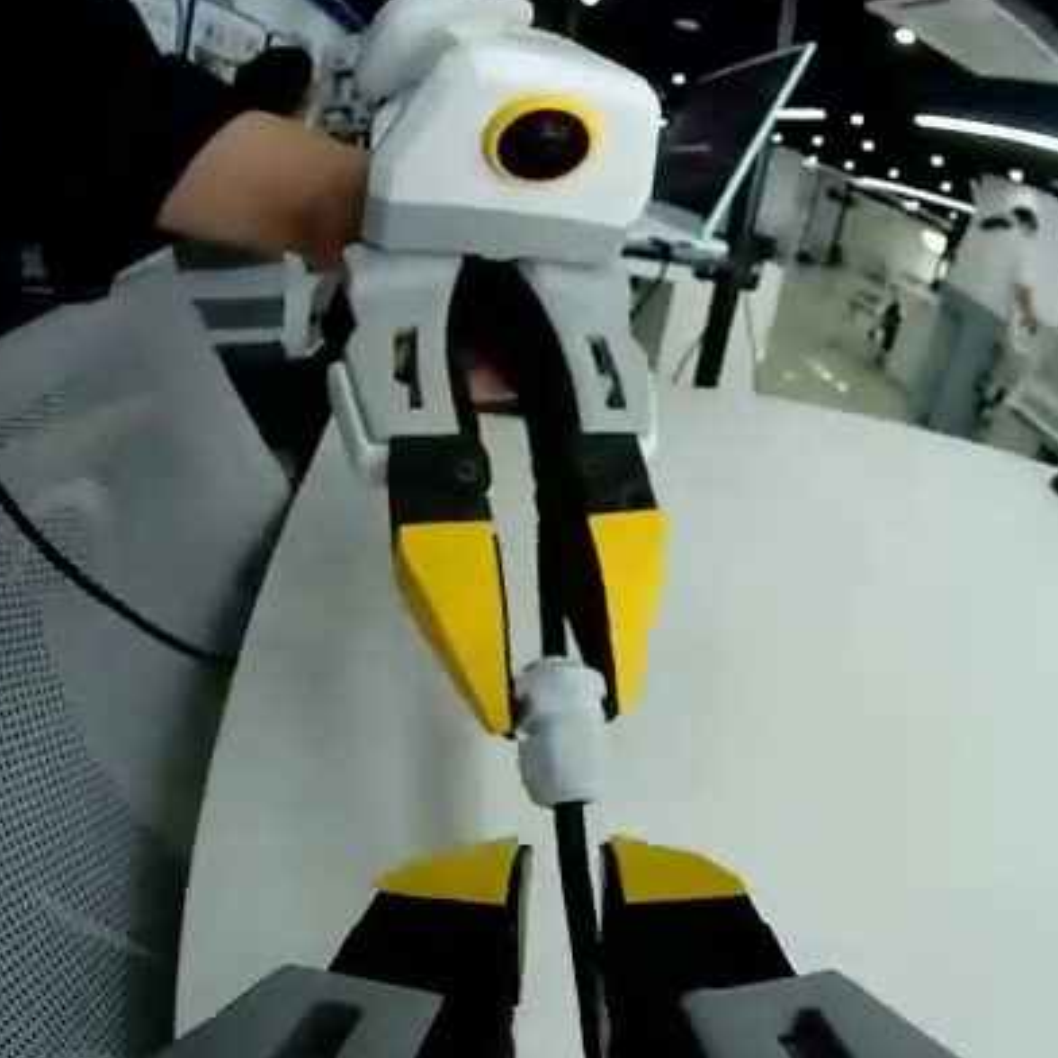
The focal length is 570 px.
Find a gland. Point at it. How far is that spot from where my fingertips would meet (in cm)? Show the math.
Where the fingertips would meet: at (555, 826), depth ≈ 12.5 cm
Gland: at (557, 721), depth ≈ 11.9 cm
Forward = object depth - fingertip depth = 11.9 - 12.5 = -0.6 cm
Right of the fingertips ≈ 0.0 cm
Down from the fingertips ≈ -2.8 cm
Total distance = sqrt(forward^2 + right^2 + down^2) = sqrt((-0.6)^2 + 0.0^2 + (-2.8)^2) = 2.9 cm
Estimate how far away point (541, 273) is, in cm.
15.8
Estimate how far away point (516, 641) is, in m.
0.269
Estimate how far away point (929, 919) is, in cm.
16.7
